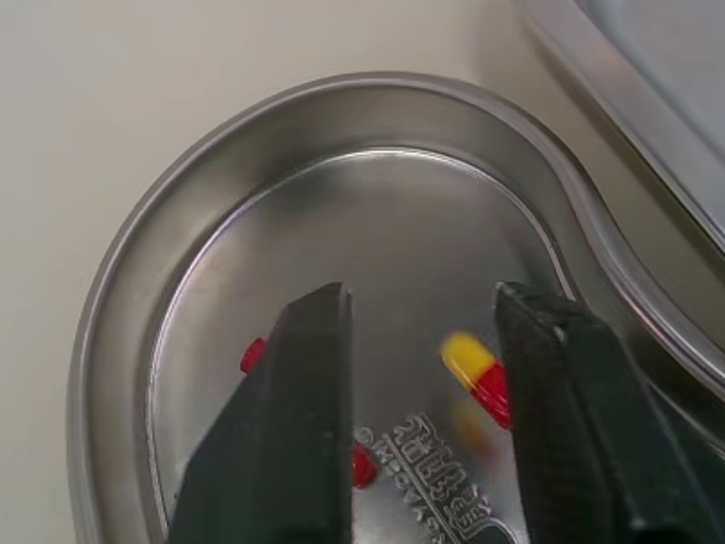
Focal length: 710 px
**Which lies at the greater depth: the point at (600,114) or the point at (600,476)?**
The point at (600,114)

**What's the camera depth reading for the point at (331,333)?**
82 millimetres

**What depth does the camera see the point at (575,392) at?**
68 millimetres

